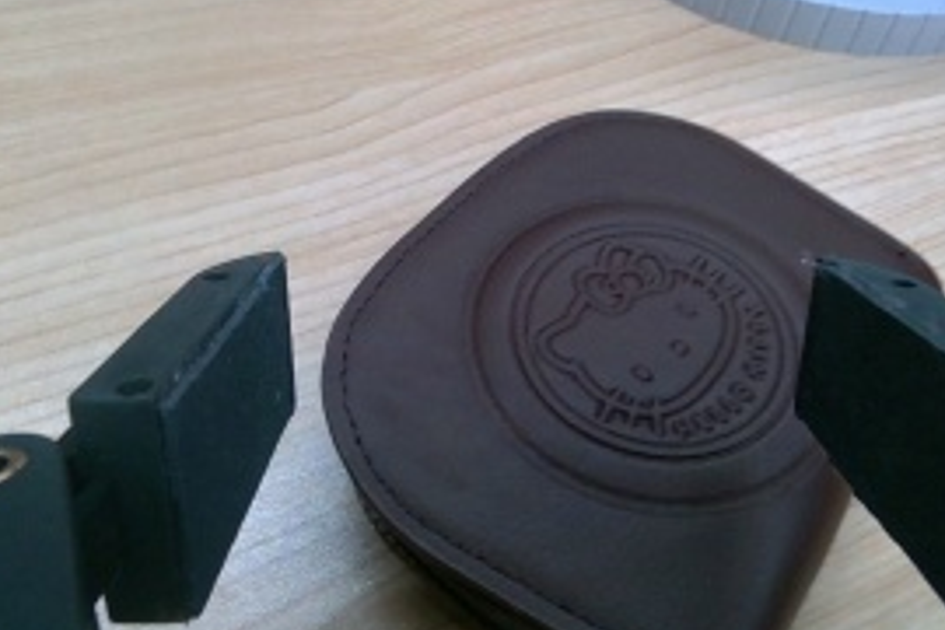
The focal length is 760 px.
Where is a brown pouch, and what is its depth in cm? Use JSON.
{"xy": [582, 456], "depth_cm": 11.8}
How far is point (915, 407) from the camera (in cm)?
7.8
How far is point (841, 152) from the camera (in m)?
0.209
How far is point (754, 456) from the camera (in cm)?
11.9
